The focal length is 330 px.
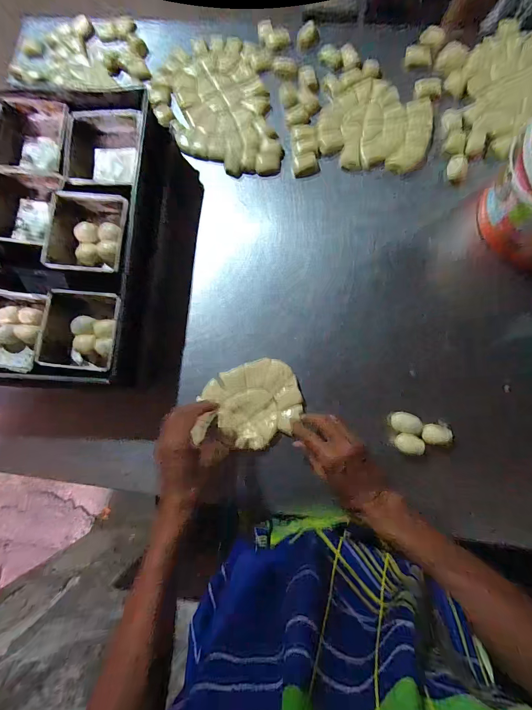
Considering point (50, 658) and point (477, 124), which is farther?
point (50, 658)

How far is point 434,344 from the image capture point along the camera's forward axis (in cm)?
52.8

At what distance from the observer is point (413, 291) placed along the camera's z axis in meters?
0.54

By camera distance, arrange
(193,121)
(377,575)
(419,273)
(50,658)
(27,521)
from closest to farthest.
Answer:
1. (377,575)
2. (419,273)
3. (193,121)
4. (50,658)
5. (27,521)

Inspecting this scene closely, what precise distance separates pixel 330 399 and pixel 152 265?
1.143ft

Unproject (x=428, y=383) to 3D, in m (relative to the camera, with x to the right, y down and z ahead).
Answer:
(0.260, 0.045, 0.526)

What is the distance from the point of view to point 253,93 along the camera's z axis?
0.60 meters

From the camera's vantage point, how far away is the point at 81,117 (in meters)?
0.52

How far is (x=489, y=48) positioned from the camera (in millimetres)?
569

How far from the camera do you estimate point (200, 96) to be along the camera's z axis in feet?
2.00

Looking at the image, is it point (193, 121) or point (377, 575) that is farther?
point (193, 121)

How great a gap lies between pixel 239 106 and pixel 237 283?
328 mm

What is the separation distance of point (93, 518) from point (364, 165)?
1.51 metres

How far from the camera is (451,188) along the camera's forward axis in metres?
0.55

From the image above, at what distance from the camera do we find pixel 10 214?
21.33 inches

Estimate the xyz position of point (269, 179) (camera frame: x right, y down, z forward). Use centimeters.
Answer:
(0.7, -30.8, 58.1)

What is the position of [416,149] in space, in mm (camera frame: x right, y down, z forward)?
(255, -347, 558)

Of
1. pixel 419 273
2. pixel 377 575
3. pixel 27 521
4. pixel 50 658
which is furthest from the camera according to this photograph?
pixel 27 521

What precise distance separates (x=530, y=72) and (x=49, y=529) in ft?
6.38

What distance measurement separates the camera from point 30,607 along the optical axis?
2.743 ft

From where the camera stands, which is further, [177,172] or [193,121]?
[193,121]

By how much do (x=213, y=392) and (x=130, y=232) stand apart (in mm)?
266

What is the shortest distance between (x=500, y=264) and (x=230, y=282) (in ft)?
1.39
